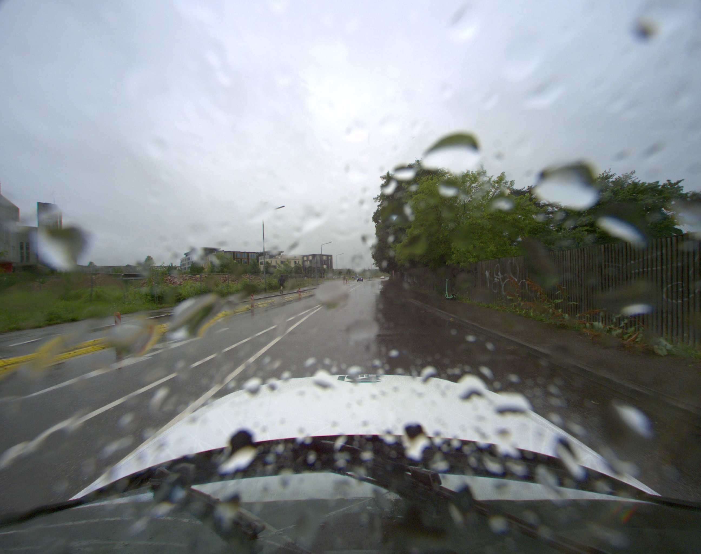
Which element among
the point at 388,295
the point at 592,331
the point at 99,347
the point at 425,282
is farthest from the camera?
the point at 388,295

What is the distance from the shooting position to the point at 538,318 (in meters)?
7.76

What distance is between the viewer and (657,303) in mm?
5128

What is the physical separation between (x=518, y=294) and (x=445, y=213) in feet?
25.3

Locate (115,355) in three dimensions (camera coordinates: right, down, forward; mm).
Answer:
(-5944, 1954, 6491)

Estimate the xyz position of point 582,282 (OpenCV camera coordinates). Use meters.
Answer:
(5.91, 0.19, 6.83)

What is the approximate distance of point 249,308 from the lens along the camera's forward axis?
13284 mm

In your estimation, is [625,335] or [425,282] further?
[425,282]

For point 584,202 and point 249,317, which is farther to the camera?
point 584,202

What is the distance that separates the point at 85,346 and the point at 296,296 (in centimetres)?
1514

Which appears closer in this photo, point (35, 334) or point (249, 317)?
point (35, 334)

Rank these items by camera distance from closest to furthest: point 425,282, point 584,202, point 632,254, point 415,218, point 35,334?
point 632,254 → point 35,334 → point 415,218 → point 425,282 → point 584,202

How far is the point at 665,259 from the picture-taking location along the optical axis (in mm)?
4983

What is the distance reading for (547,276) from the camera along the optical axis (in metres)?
8.07

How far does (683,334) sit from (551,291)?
3282 millimetres

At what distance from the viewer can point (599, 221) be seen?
4681cm

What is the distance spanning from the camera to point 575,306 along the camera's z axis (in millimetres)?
7072

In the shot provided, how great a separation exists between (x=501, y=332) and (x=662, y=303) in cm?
282

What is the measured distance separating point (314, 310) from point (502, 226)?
13779mm

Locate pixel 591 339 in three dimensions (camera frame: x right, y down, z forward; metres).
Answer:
(4.88, 1.31, 5.41)

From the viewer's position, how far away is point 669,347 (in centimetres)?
452

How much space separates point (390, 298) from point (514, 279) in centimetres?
5979

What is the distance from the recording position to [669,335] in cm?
487
